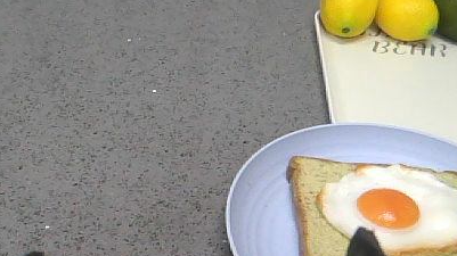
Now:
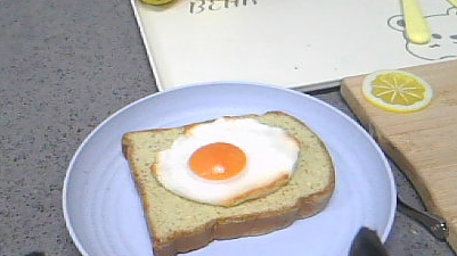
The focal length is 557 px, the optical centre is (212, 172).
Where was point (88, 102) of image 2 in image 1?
[258, 117]
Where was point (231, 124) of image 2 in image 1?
[407, 174]
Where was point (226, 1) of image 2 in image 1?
[412, 47]
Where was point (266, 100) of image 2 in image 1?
[446, 158]
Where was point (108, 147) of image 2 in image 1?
[274, 166]
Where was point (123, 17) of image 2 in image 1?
[304, 42]
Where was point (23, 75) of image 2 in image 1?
[201, 77]
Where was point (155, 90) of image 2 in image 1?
[327, 120]
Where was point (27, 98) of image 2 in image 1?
[202, 100]
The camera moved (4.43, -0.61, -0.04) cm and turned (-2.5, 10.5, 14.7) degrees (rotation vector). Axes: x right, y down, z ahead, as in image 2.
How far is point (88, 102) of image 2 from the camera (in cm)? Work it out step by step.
Match in image 1: (258, 117)
Lens distortion: small
Corrected for the turn = (258, 117) rotated by (2.5, -10.5, -14.7) degrees = (138, 95)
Disparity in x = 138 − 88 = 50 px
Pixels from centre = 138 − 212 = -74 px
Depth = (focal length × move right − pixels from centre × move ahead) ÷ disparity = (557 × 4.43 − (-74) × (-0.04)) ÷ 50 = (2467.51 − 2.96) ÷ 50 = 2464.55 ÷ 50 = 49.3 cm
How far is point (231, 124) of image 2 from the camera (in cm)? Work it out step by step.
Match in image 1: (407, 174)
Lens distortion: small
Corrected for the turn = (407, 174) rotated by (2.5, -10.5, -14.7) degrees = (291, 116)
Disparity in x = 291 − 231 = 60 px
Pixels from centre = 291 − 212 = 79 px
Depth = (focal length × move right − pixels from centre × move ahead) ÷ disparity = (557 × 4.43 − 79 × (-0.04)) ÷ 60 = (2467.51 − (-3.16)) ÷ 60 = 2470.67 ÷ 60 = 41.2 cm
